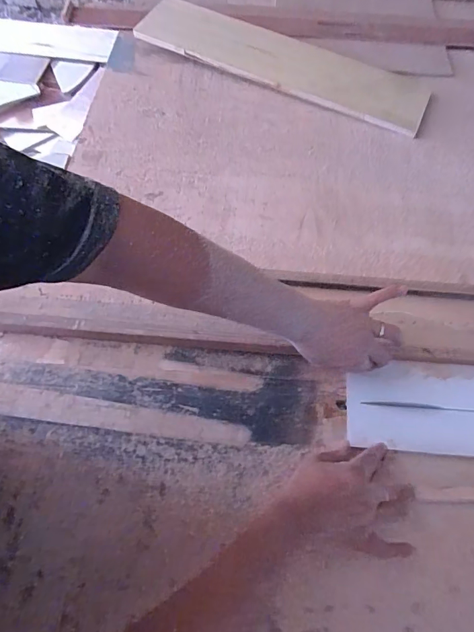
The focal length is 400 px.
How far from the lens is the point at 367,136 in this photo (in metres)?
0.757

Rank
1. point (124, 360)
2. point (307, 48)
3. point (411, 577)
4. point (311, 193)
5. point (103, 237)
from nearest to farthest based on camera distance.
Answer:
point (103, 237), point (411, 577), point (124, 360), point (311, 193), point (307, 48)

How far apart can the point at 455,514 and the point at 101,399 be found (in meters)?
0.483

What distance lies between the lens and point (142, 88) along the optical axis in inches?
32.26

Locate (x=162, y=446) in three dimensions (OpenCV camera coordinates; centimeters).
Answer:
(-9.2, 16.2, 55.1)

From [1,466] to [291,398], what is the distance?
375 mm

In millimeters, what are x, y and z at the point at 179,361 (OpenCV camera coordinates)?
(-77, 58, 593)

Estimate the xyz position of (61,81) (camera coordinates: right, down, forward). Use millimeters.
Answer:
(-787, -1090, 1809)

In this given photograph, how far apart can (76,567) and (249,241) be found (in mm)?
482

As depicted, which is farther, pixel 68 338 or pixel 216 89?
pixel 216 89

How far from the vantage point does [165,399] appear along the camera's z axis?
574 millimetres

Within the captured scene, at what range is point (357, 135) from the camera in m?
0.761

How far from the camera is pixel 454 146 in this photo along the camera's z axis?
2.483 ft

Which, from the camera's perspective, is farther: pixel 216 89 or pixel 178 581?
pixel 216 89

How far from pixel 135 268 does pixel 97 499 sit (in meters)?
0.320

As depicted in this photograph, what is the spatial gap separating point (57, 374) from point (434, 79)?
92.8cm

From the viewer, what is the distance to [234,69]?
2.645 feet

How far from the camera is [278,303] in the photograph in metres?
0.442

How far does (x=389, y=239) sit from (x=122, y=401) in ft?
1.614

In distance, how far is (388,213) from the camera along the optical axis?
0.683 metres

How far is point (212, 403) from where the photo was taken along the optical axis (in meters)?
0.569

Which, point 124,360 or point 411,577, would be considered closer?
point 411,577

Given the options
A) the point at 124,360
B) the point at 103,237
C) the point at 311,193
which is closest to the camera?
the point at 103,237
